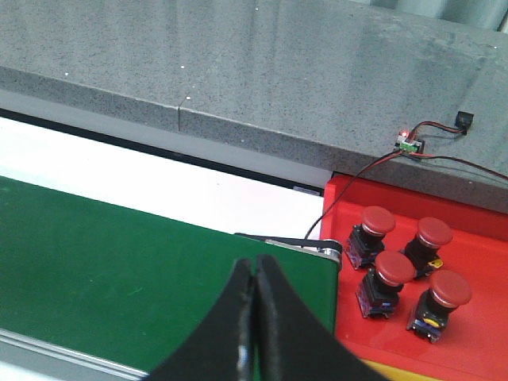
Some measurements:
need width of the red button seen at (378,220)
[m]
0.035 meters
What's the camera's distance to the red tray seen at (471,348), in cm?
40.9 centimeters
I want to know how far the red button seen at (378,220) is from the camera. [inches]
16.9 inches
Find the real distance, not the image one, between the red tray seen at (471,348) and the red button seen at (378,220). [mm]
161 millimeters
